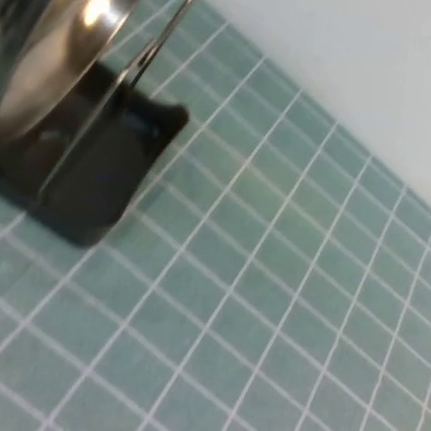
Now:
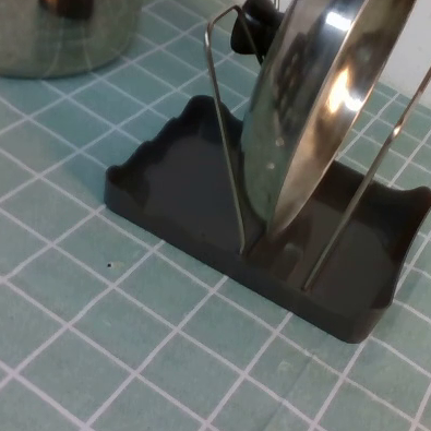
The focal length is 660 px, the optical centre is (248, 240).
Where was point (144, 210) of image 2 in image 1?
out of view
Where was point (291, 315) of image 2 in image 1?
[23, 217]
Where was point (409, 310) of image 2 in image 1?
[146, 220]
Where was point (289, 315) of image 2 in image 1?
[20, 217]
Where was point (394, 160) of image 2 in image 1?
[168, 64]
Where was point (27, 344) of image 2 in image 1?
out of view
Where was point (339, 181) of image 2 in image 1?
[104, 80]
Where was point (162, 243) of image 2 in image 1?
out of view
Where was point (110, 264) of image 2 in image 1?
out of view
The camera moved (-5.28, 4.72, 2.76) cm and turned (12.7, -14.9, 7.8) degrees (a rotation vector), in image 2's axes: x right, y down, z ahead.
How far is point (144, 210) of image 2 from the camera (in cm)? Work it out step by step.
Match in image 1: out of view, so can't triangulate
Estimated depth: about 43.0 cm
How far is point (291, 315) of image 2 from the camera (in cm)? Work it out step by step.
Match in image 1: (23, 217)
Lens distortion: small
Corrected for the turn = (23, 217) rotated by (-12.7, 14.9, -7.8) degrees = (209, 381)
Disparity in x = 209 - 291 = -82 px
Pixels from centre = 209 - 248 = -39 px
Depth = (focal length * move right - pixels from centre * move ahead) / disparity = (660 * (-5.28) - (-39) * 2.76) / (-82) = (-3484.8 - (-107.64)) / (-82) = -3377.16 / (-82) = 41.2 cm
